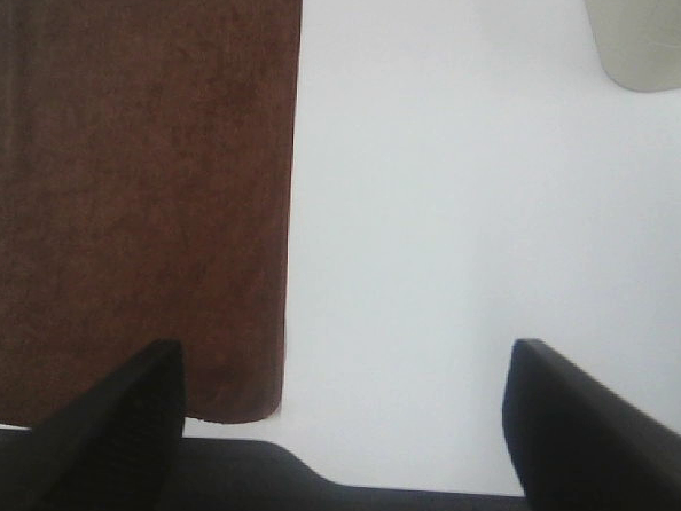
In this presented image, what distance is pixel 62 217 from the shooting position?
1.515ft

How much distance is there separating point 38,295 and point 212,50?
23.9cm

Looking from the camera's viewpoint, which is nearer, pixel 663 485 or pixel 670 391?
pixel 663 485

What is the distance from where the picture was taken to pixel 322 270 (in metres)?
0.415

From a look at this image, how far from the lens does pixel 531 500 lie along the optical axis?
0.110 m

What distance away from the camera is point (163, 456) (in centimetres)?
10.9

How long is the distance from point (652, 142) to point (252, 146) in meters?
0.292

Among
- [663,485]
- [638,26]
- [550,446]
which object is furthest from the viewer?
[638,26]

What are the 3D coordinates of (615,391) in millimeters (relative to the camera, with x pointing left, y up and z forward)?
(-173, -85, 367)

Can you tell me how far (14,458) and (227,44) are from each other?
45.2 cm

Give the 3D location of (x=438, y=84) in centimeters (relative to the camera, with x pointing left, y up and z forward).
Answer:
(-7.6, 13.3, 43.9)

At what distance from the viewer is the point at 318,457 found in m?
0.385

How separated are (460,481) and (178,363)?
0.297 metres

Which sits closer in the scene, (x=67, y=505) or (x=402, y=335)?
(x=67, y=505)

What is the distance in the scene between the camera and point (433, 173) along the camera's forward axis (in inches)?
16.57

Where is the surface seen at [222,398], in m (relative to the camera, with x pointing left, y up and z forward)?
(0.081, -0.099, 0.403)

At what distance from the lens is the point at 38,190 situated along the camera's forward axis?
47.2 centimetres

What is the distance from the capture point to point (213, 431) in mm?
402

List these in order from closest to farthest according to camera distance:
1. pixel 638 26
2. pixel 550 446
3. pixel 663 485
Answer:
pixel 663 485
pixel 550 446
pixel 638 26

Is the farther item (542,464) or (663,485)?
(542,464)

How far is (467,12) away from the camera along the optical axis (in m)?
0.451

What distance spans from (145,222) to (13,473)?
39.6cm

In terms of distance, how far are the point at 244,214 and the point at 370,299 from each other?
117 millimetres
